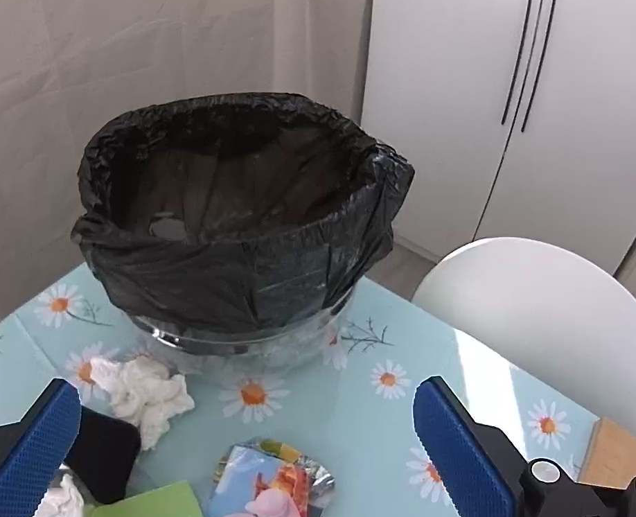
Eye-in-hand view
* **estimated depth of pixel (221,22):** 717 mm
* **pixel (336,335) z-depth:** 420 mm
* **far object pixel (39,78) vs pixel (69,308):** Pixel (39,78)
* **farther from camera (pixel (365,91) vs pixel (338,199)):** Pixel (365,91)
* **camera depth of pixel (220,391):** 363 mm
